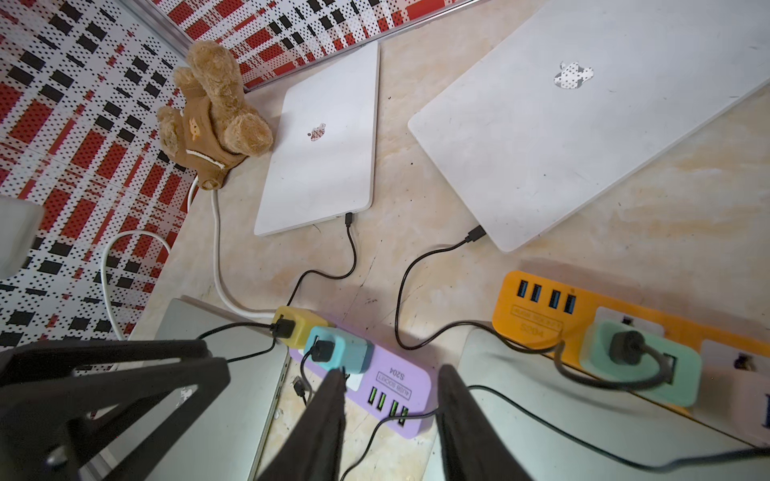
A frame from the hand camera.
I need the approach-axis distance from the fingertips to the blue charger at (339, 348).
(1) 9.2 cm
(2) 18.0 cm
(1)
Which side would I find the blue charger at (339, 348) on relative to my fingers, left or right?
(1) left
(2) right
(1)
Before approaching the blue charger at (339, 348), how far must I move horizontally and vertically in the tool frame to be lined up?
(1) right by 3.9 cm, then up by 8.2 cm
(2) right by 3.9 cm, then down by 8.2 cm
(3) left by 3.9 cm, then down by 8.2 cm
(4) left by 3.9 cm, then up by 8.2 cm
(3)
